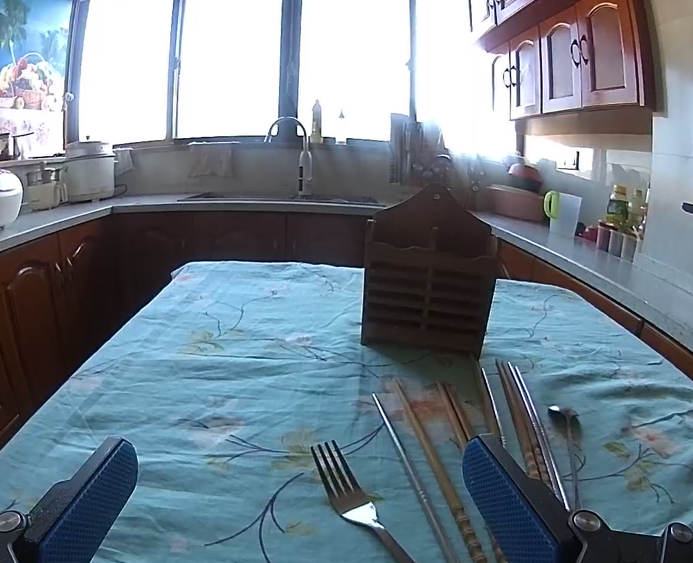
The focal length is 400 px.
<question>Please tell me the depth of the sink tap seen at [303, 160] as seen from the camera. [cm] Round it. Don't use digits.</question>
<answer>one hundred seventy-five centimetres</answer>
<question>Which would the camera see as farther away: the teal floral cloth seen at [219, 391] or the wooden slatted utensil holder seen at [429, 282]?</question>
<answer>the wooden slatted utensil holder</answer>
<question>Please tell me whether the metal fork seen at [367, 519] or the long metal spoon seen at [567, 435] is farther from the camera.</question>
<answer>the long metal spoon</answer>
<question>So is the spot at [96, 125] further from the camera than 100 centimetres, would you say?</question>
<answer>yes</answer>
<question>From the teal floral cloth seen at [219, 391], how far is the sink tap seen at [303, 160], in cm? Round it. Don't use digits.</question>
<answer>one hundred fifty-seven centimetres</answer>
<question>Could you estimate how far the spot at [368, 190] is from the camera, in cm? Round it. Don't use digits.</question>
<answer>one hundred eighty-seven centimetres</answer>
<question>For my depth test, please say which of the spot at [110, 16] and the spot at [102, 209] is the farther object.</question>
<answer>the spot at [110, 16]</answer>
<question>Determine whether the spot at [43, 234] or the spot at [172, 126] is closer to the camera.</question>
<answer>the spot at [43, 234]</answer>
